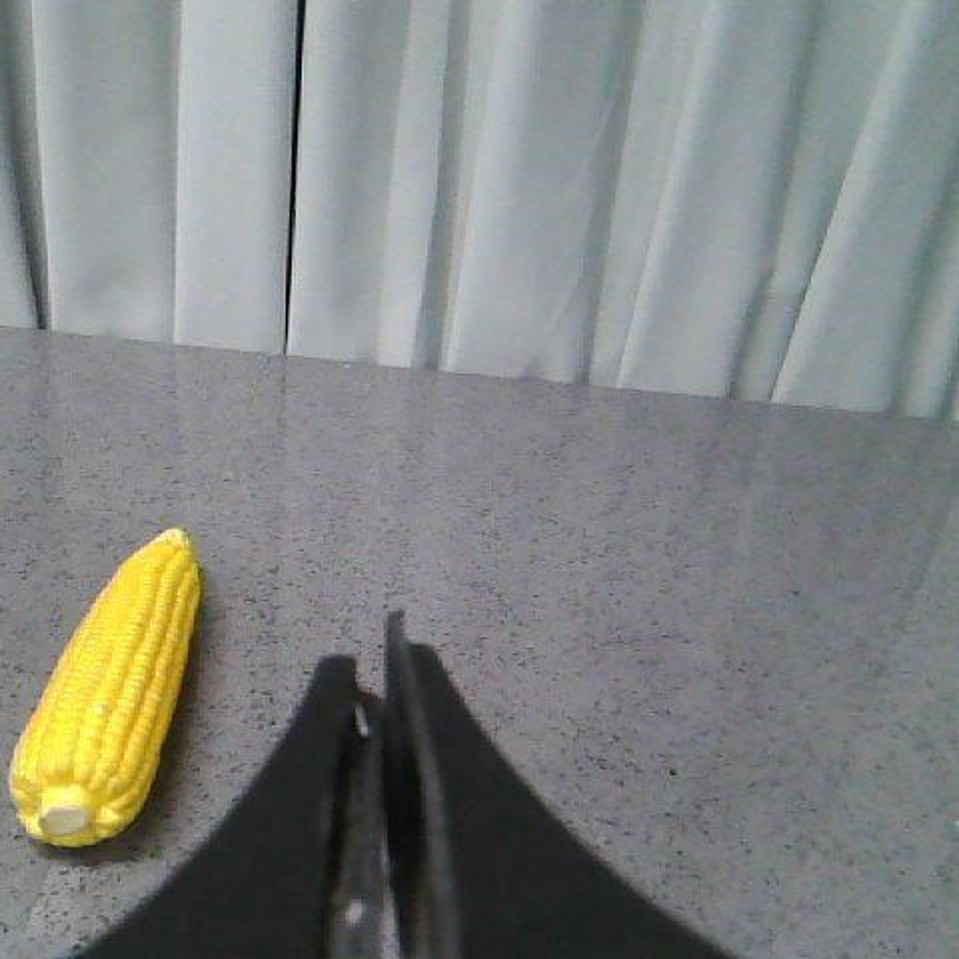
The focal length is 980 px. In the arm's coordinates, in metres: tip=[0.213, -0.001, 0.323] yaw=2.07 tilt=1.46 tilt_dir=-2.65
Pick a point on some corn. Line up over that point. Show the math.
Corn: at (84, 760)
Spot straight below the gripper: below the picture
Offset right in the picture ≈ -0.093 m
Offset up in the picture ≈ 0.166 m
Picture right, in the arm's axes = (cos(yaw), sin(yaw)) = (cos(2.07), sin(2.07)) = (-0.479, 0.878)
Picture up, in the arm's axes = (-sin(yaw), cos(yaw)) = (-0.878, -0.479)
Move = offset right · picture right + offset up · picture up = -0.093 · (-0.479, 0.878) + 0.166 · (-0.878, -0.479) = (-0.101, -0.161) m
Target = tip + move = (0.213, -0.001) + (-0.101, -0.161) = (0.112, -0.162) m
Distance to move = √((-0.101)² + (-0.161)²) = 0.190 m
Lined up to begin with (within 0.02 m)? 0.190 ≥ 0.02, so no
